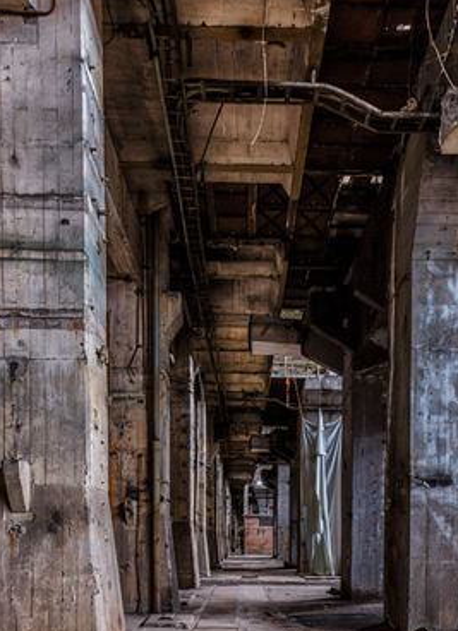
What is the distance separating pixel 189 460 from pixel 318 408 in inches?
247

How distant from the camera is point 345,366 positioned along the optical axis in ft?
39.1

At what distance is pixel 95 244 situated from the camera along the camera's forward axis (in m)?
5.35

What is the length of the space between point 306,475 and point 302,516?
3.89ft

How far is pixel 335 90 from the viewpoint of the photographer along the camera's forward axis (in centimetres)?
656

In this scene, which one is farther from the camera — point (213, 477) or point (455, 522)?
point (213, 477)

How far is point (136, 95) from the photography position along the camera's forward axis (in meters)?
7.63

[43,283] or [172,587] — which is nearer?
[43,283]

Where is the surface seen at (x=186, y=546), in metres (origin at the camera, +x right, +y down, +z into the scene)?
(-0.84, 4.46, 11.97)

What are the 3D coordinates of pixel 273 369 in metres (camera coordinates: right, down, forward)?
(1.35, 1.66, 19.18)

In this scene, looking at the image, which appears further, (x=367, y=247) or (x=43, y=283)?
(x=367, y=247)

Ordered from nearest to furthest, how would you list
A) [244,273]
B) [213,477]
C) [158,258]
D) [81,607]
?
[81,607]
[158,258]
[244,273]
[213,477]

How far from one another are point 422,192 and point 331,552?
12.1m

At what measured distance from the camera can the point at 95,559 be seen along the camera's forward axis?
4.44 m

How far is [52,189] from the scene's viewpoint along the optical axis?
5093 mm

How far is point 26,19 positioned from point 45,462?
3.33m

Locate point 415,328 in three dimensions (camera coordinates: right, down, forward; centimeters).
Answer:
(222, 16, 755)

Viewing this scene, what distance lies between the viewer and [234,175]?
357 inches

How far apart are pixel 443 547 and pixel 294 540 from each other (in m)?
17.8

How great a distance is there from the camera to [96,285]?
530cm

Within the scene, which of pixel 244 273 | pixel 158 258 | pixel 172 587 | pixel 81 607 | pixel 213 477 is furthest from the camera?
pixel 213 477

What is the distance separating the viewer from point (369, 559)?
1035 centimetres

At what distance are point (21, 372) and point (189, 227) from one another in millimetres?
5263
